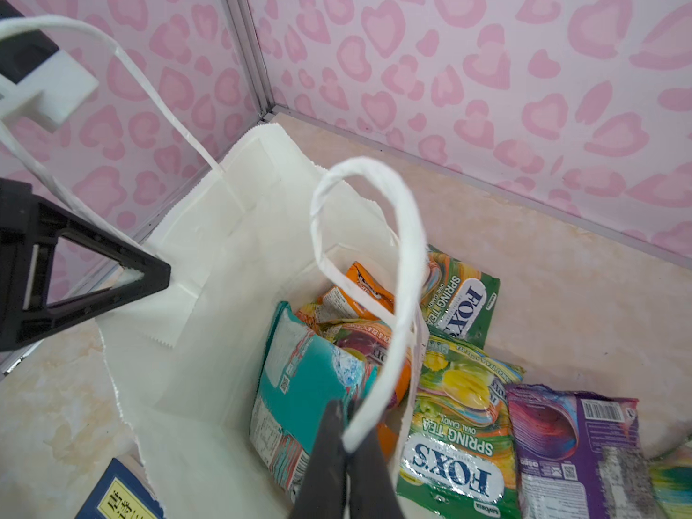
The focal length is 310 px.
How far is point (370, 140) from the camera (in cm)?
63.3
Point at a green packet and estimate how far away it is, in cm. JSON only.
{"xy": [460, 291], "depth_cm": 41.5}
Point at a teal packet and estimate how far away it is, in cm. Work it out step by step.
Pixel: (310, 375)
Opposite edges: (255, 449), (327, 341)
Size in the image = √((327 − 255)² + (449 − 341)²) = 130 px
Physical size ≈ 10.3 cm
Distance = focal length × physical size / size in the image = 310 × 10.3 / 130 = 24.6 cm
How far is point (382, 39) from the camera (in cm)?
49.1
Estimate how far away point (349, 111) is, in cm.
62.8
